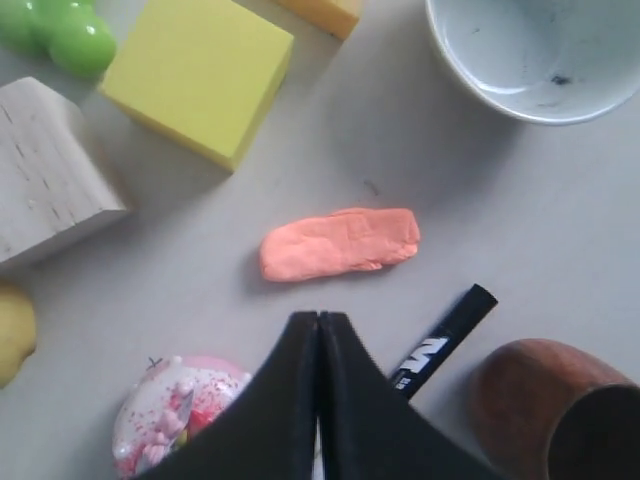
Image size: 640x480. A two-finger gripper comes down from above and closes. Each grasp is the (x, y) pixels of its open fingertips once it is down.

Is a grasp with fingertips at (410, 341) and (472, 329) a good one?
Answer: No

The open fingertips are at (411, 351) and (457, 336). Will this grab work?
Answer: No

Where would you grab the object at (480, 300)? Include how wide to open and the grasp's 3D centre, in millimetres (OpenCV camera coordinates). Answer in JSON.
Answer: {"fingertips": [[418, 313], [464, 357]], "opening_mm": 37, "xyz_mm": [69, 66, 276]}

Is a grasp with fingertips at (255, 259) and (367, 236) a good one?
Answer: No

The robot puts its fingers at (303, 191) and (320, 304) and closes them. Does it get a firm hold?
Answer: Yes

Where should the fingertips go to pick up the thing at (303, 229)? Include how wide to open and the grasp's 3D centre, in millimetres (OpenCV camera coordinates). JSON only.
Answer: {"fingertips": [[338, 177], [346, 307]], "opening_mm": 72, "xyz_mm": [13, 14, 270]}

